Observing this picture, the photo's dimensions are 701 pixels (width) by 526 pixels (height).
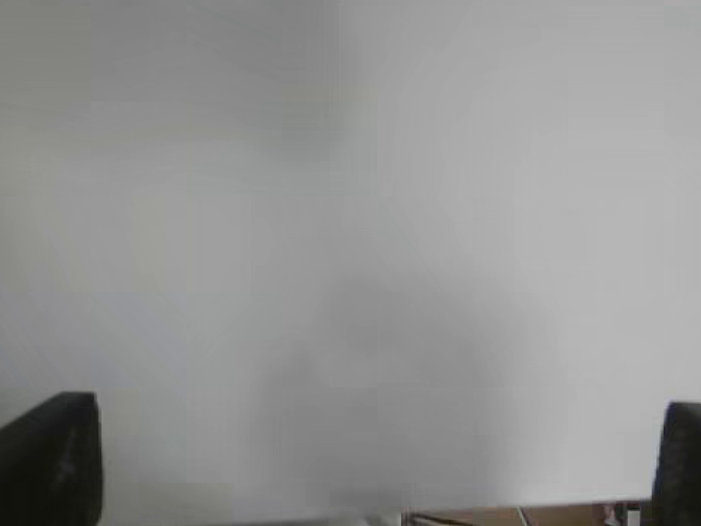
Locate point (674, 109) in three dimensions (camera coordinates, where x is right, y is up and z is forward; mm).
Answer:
(120, 57, 279)

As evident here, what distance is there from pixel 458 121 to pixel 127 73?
12.5cm

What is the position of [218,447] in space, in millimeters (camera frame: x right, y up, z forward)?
(-54, -77, 321)

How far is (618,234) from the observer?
29.0 centimetres

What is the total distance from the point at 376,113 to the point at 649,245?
116mm

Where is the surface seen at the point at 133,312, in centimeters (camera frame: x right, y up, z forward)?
(-8.7, -2.0, 31.1)

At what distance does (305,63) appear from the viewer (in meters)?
0.285

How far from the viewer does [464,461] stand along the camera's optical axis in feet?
1.031

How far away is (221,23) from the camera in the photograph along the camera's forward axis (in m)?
0.284

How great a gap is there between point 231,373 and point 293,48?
0.131m

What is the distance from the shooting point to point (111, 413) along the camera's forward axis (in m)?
0.321

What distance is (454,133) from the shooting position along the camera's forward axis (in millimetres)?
287

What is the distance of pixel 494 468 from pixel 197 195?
16.3cm

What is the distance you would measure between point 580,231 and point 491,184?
0.129 ft

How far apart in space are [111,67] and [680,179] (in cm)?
21.8

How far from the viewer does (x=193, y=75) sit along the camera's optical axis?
28.9 cm

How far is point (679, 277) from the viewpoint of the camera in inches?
11.51

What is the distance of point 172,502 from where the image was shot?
0.327 m
